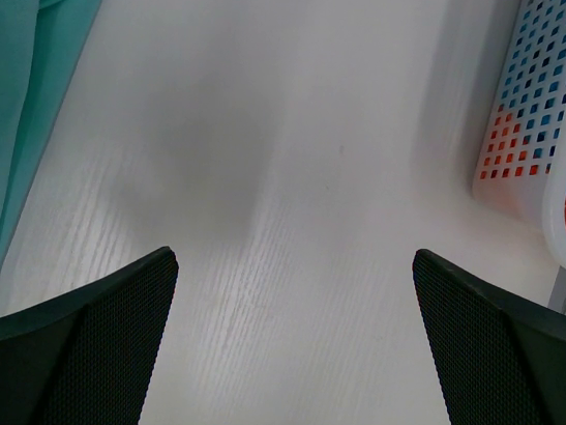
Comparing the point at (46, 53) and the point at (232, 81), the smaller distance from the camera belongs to the point at (46, 53).
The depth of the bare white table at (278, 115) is 10.5 inches.
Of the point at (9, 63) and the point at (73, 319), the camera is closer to the point at (73, 319).
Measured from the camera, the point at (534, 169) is 9.3 inches away.
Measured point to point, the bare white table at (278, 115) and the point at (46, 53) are 5.3 inches apart.
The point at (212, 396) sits 10.8 inches from the camera.
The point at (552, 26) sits 9.9 inches from the camera.
